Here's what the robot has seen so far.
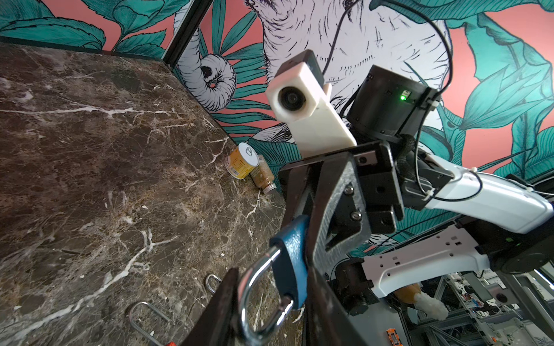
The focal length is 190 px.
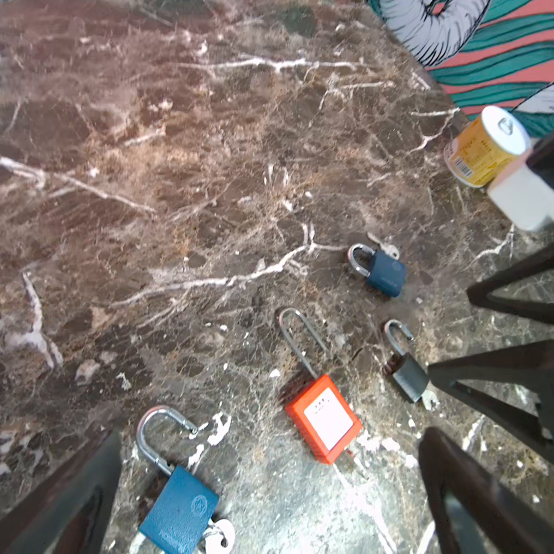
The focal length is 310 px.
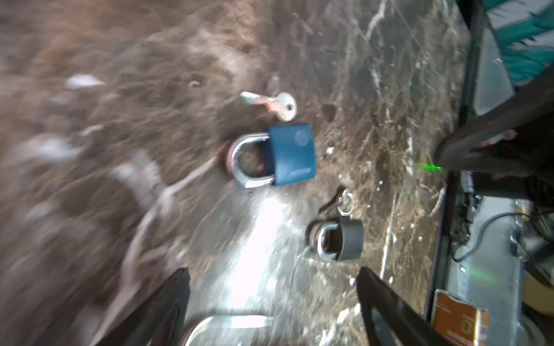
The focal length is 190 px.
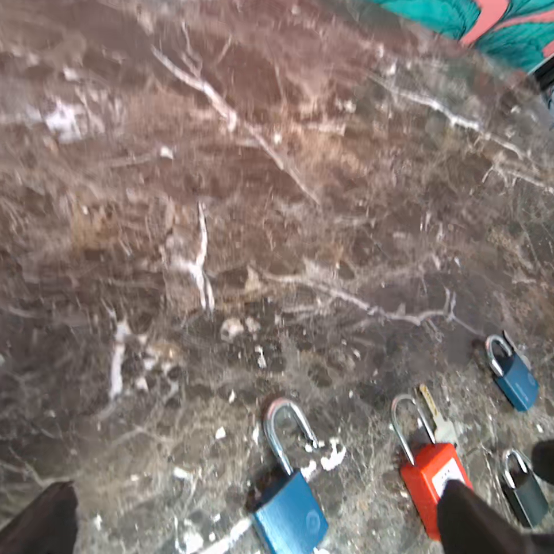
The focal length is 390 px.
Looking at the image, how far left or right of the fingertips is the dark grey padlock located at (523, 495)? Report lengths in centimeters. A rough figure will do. 21 cm right
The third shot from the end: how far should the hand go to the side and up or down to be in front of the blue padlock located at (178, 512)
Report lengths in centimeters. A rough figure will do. 5 cm left; 12 cm down
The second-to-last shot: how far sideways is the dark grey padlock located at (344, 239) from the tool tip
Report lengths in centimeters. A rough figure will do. 6 cm right
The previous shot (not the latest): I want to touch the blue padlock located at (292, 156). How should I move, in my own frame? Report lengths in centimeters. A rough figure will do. 2 cm right; 4 cm up; 6 cm forward
